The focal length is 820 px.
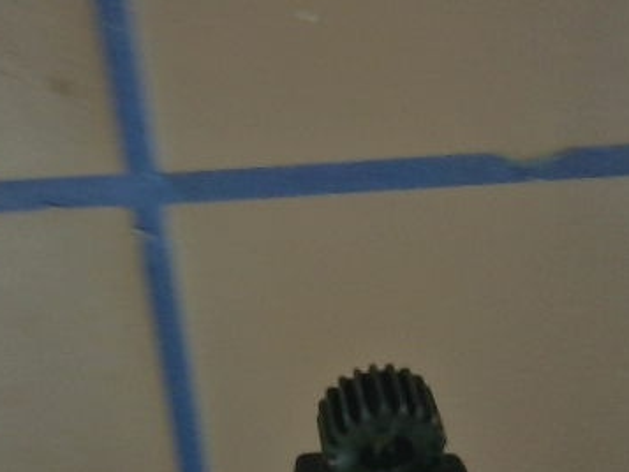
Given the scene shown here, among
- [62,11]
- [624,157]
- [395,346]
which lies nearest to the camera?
[62,11]

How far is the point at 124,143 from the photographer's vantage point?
23.9 cm

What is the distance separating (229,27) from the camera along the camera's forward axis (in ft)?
0.743

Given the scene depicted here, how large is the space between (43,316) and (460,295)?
0.133m

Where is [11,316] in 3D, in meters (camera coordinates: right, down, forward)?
(-0.096, 0.025, 0.261)

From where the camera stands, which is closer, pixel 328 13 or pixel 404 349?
pixel 328 13

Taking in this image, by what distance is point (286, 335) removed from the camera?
0.266 meters

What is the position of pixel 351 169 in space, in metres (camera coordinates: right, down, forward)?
(0.011, -0.020, 0.244)

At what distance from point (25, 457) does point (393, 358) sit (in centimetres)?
13.0

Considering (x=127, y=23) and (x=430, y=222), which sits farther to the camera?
(x=430, y=222)

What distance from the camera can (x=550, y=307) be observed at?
26.4cm

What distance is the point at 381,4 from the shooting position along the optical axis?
22.5 centimetres

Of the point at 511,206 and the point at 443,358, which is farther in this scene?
the point at 443,358

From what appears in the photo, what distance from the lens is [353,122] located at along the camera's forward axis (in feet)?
0.781

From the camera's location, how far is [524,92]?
236mm

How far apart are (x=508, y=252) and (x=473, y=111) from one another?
47mm

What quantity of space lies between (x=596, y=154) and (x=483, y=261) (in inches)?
1.84

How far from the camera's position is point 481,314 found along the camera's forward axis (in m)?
0.264

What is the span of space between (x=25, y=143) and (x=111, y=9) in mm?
48

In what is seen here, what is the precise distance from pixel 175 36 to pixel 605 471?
20.7cm

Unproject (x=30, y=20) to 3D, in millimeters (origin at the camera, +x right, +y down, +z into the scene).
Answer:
(-78, -60, 224)

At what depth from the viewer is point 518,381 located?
0.901 feet

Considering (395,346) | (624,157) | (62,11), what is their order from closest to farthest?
(62,11), (624,157), (395,346)
